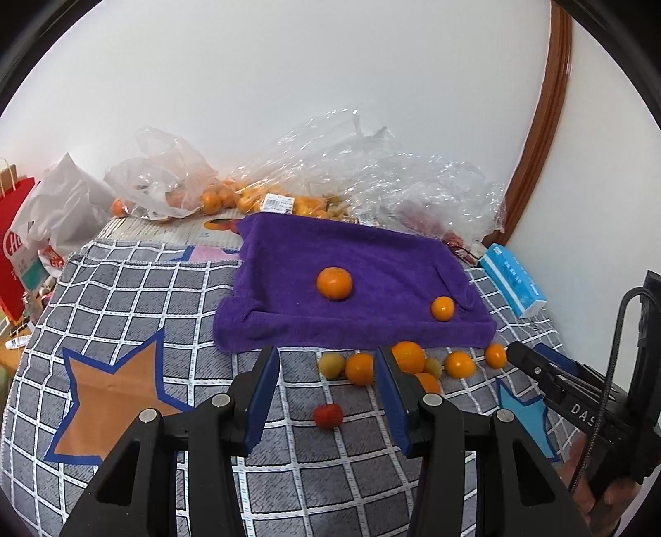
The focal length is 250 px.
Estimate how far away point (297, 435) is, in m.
0.178
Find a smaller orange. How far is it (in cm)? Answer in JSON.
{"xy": [359, 368], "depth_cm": 21.9}
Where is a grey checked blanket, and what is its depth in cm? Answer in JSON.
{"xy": [308, 481], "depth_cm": 14.7}
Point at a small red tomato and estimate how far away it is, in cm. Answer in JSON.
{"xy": [329, 416], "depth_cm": 18.4}
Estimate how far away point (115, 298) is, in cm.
22.2
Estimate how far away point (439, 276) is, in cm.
40.5
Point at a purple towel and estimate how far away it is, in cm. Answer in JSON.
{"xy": [272, 265], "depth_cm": 31.7}
